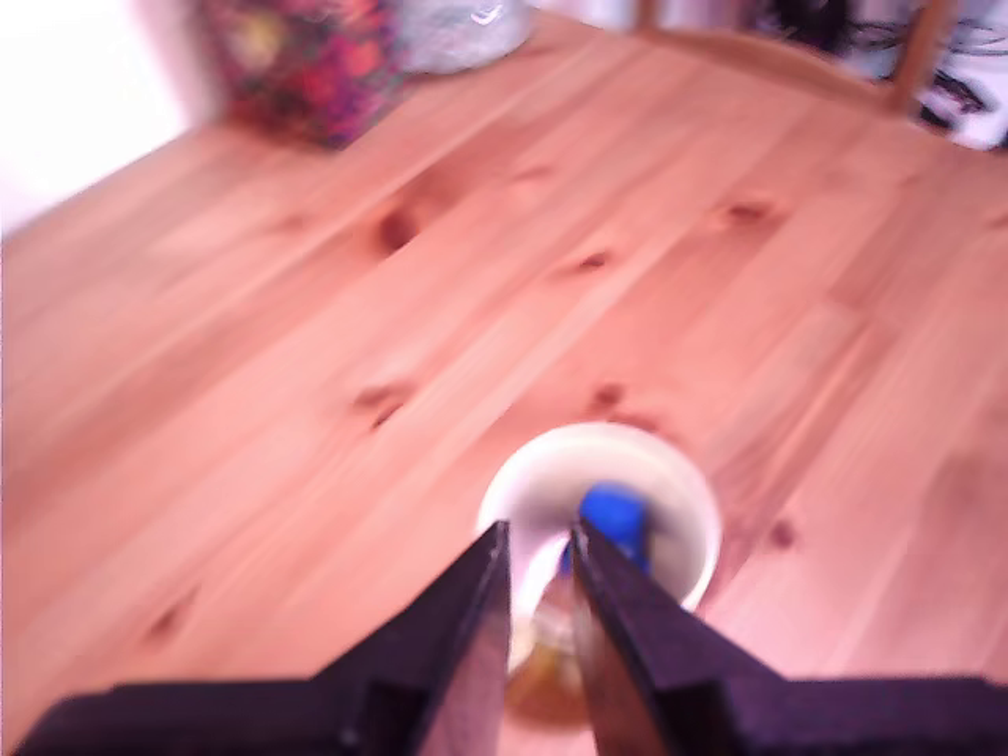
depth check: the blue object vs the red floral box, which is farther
Farther: the red floral box
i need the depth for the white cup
Roughly 28.5 cm from the viewpoint.
